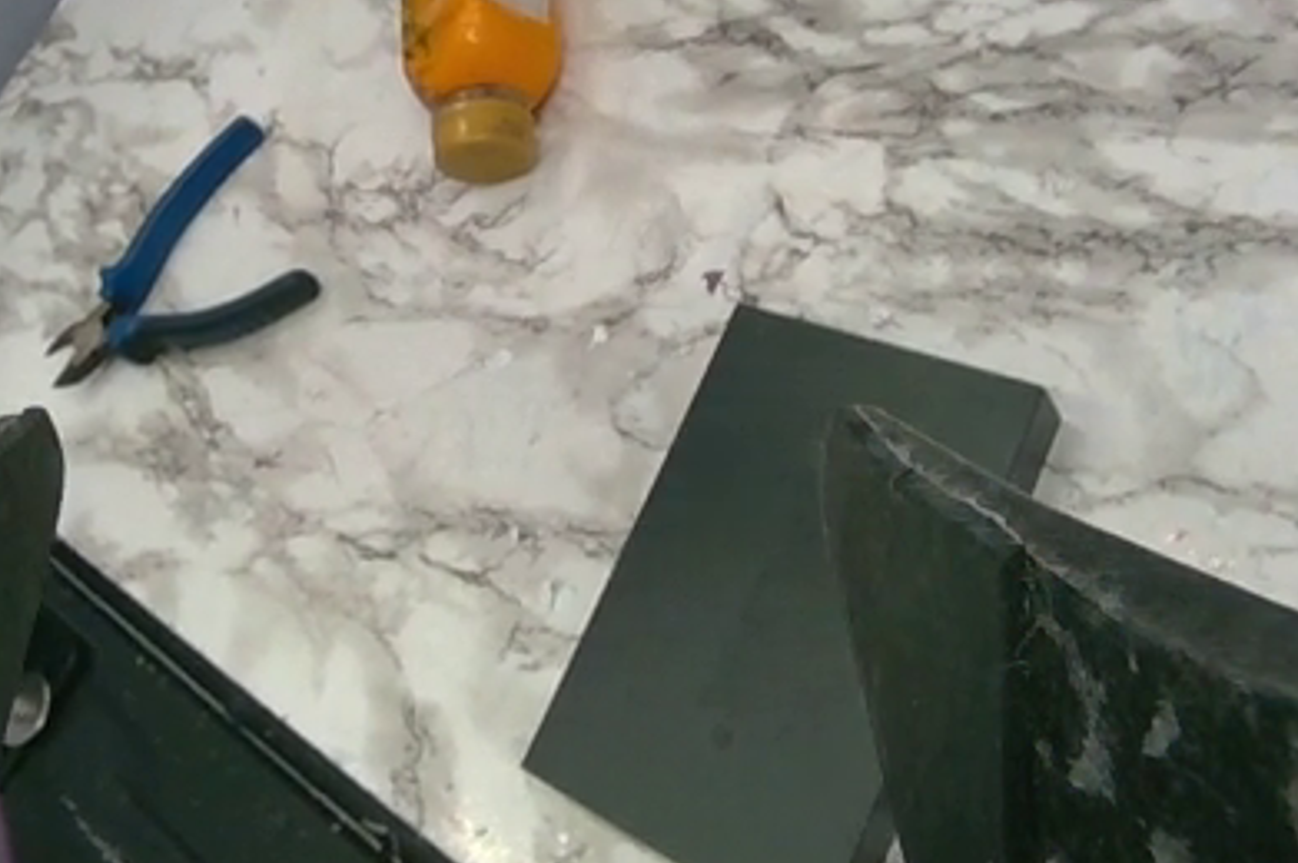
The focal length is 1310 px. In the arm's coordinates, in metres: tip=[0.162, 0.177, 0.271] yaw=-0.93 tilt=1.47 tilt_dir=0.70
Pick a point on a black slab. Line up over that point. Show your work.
Black slab: pixel (708, 728)
Going straight down, the gripper lands at: (994, 813)
Gap right in the picture ≈ -0.067 m
Gap up in the picture ≈ 0.026 m
Picture right, in the arm's axes = (cos(yaw), sin(yaw)) = (cos(-0.93), sin(-0.93)) = (0.598, -0.802)
Picture up, in the arm's axes = (-sin(yaw), cos(yaw)) = (0.802, 0.598)
Move = gap right × picture right + gap up × picture up = -0.067 × (0.598, -0.802) + 0.026 × (0.802, 0.598) = (-0.019, 0.069) m
New position = tip + move = (0.162, 0.177) + (-0.019, 0.069) = (0.143, 0.246) m
Length of the move = √((-0.019)² + 0.069²) = 0.072 m
Already lined up (within 0.02 m)? 0.072 ≥ 0.02, so no
